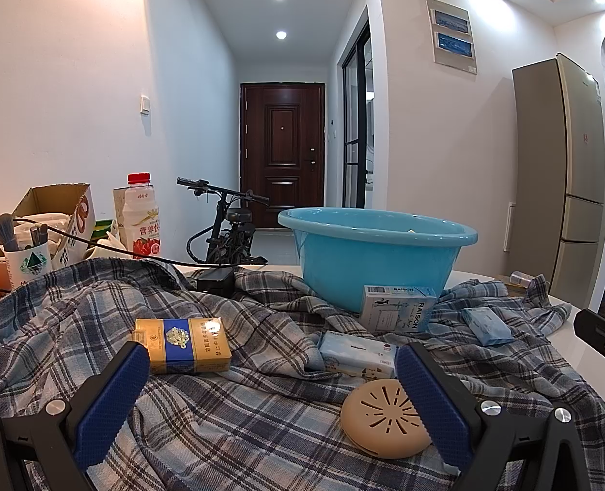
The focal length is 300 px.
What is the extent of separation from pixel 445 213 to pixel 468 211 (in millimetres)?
172

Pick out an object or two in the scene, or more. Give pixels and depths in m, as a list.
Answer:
- cardboard box (56, 216): 0.353 m
- drink bottle (140, 221): 0.438 m
- plaid shirt (226, 452): 0.166 m
- RAISON box (398, 307): 0.329 m
- gold-and-blue box (182, 346): 0.232 m
- light blue basin (376, 249): 0.328 m

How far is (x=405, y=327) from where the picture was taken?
34.3cm

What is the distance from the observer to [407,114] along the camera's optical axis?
1.49 m

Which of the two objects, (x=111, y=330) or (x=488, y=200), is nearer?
(x=111, y=330)

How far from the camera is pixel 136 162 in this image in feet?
3.92

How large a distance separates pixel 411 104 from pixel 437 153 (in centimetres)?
31.1

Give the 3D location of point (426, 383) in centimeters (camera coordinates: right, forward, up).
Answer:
(4.2, 8.4, -4.4)

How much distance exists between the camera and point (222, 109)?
2.78m

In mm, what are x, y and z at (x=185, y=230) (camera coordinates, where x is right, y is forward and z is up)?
(-785, 1894, 102)

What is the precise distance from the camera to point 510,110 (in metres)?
1.46

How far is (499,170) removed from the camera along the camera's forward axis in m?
1.57

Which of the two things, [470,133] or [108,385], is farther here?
[470,133]

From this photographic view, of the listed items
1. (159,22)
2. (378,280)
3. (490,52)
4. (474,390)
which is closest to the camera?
(474,390)

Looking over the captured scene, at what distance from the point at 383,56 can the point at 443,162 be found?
0.71m

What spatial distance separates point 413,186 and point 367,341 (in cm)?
149.3

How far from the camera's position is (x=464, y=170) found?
1.57 metres

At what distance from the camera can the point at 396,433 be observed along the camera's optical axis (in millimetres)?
175
